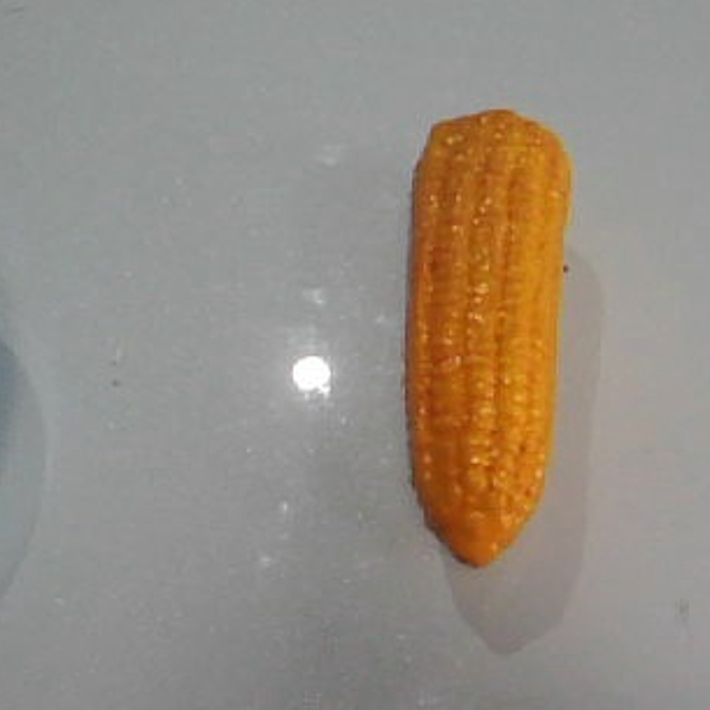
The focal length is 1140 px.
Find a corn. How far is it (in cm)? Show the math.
Location: (494, 168)
Endpoints: (467, 561), (497, 111)
Size in pixels = sqrt((497 - 467)^2 + (561 - 111)^2) = 451 px
Real size ≈ 13.2 cm
Distance from the camera = focal length * real size / size in pixels = 1140 * 13.2 / 451 = 33.4 cm
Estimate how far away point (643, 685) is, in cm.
30.3
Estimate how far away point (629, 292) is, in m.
0.355
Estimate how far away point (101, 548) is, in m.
0.323
